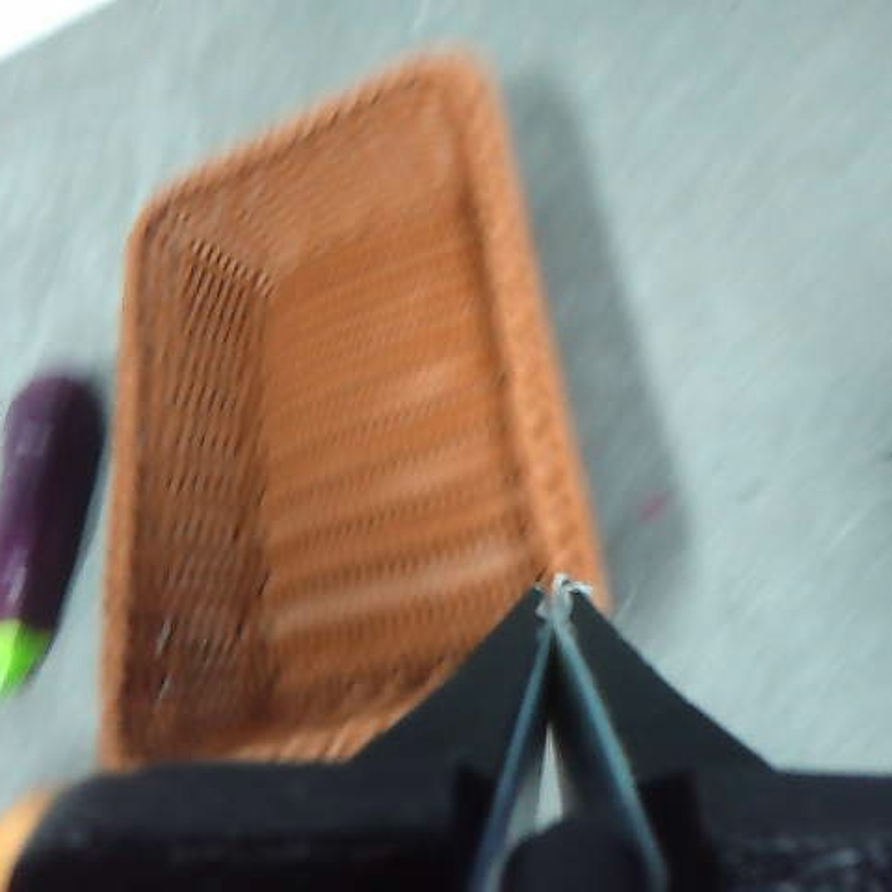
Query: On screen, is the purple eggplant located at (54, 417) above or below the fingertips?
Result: In the image, the purple eggplant located at (54, 417) is above the fingertips.
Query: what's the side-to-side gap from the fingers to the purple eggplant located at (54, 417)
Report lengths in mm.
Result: To be in line with the purple eggplant located at (54, 417), the fingertips should slide 257 mm to the left.
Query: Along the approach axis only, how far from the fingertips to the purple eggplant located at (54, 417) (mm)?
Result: Looking down the gripper's axis, the fingertips are behind the purple eggplant located at (54, 417) by 288 mm.
